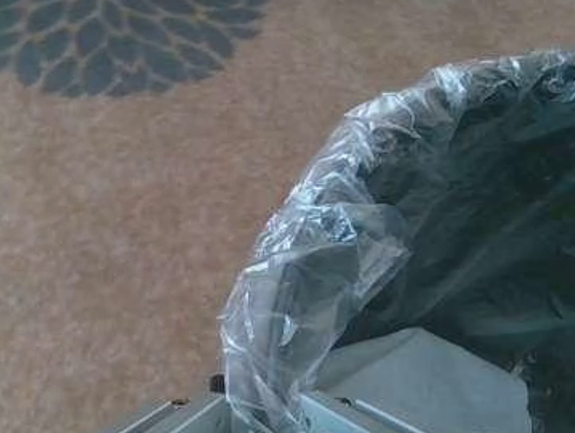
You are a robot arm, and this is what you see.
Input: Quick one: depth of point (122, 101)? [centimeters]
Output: 57.4
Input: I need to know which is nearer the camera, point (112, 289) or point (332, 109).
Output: point (112, 289)
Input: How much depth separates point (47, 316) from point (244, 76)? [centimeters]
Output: 18.6
